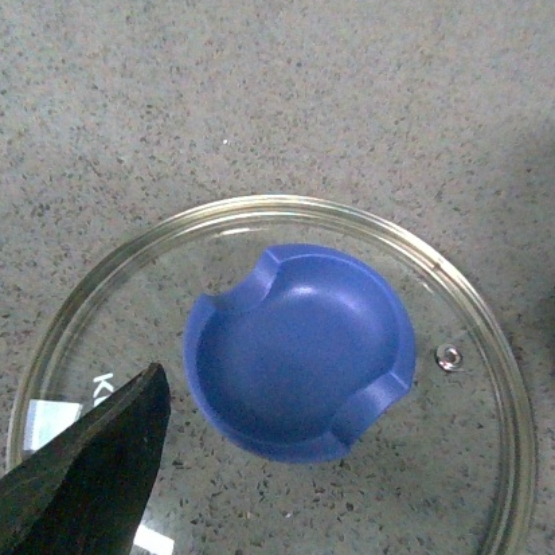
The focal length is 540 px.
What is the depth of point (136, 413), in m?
0.085
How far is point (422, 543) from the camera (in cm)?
16.6
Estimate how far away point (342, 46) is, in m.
0.298
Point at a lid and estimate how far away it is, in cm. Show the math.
Pixel: (428, 501)
Edge pixels: (19, 391), (524, 391)
Size in pixels = 524 − 19 = 505 px
Physical size ≈ 17.3 cm
Depth = focal length × physical size ÷ size in pixels = 540 × 17.3 ÷ 505 = 18.5 cm
